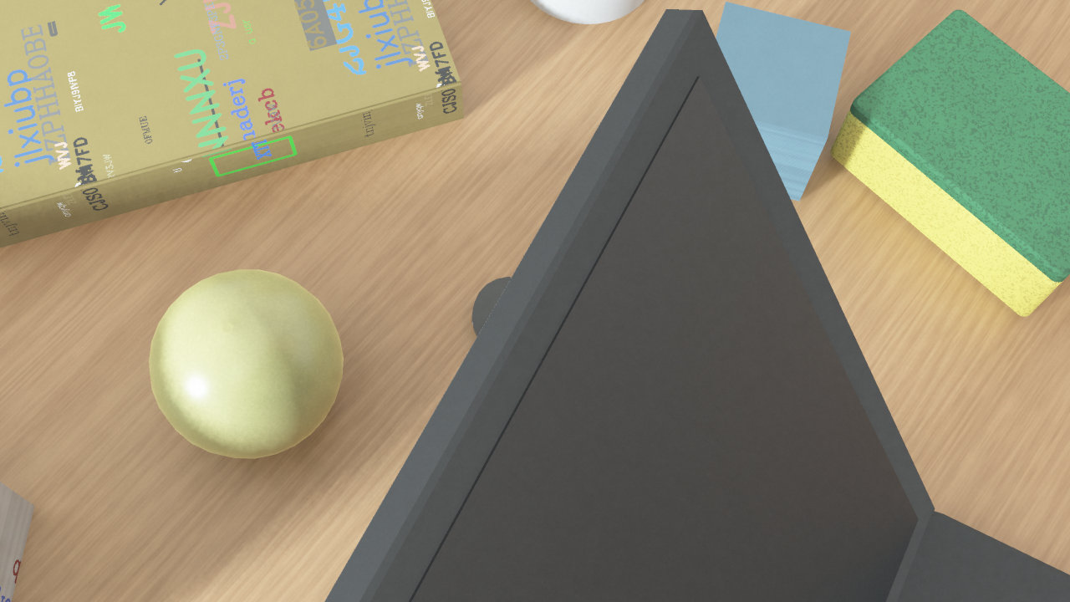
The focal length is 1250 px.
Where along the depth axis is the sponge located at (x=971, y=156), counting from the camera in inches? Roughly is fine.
approximately 16in

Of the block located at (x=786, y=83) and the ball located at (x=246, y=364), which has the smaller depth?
the ball

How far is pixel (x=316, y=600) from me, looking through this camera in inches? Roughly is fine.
approximately 15in

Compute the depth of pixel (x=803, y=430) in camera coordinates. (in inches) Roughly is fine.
approximately 12in

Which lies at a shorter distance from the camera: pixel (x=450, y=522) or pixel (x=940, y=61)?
pixel (x=450, y=522)

